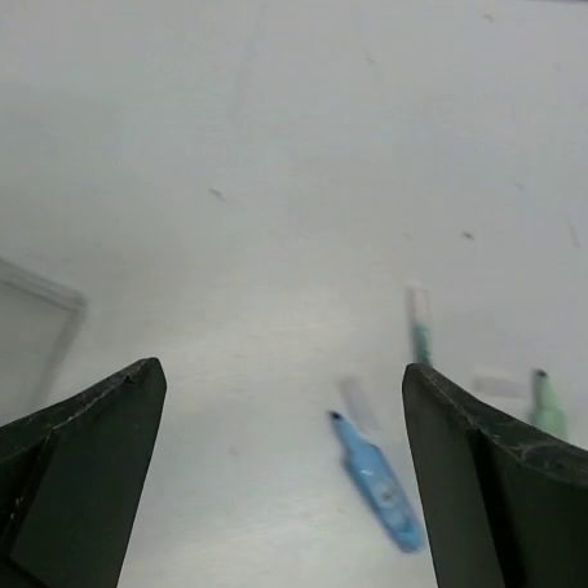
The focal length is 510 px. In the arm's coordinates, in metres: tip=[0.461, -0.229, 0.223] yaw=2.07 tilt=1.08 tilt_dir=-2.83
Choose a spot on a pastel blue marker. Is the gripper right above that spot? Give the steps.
Pastel blue marker: at (367, 465)
Going straight down, the gripper lands at: (192, 387)
Gap right in the image ≈ 0.122 m
Gap up in the image ≈ -0.053 m
Image right, in the arm's axes = (cos(yaw), sin(yaw)) = (cos(2.07), sin(2.07)) = (-0.479, 0.878)
Image up, in the arm's axes = (-sin(yaw), cos(yaw)) = (-0.878, -0.479)
Move = gap right * image right + gap up * image up = 0.122 * (-0.479, 0.878) + (-0.053) * (-0.878, -0.479) = (-0.012, 0.133) m
New position = tip + move = (0.461, -0.229) + (-0.012, 0.133) = (0.449, -0.096) m
Distance to move = sqrt((-0.012)^2 + 0.133^2) = 0.134 m
Lined up (within 0.02 m)? 0.134 >= 0.02, so no
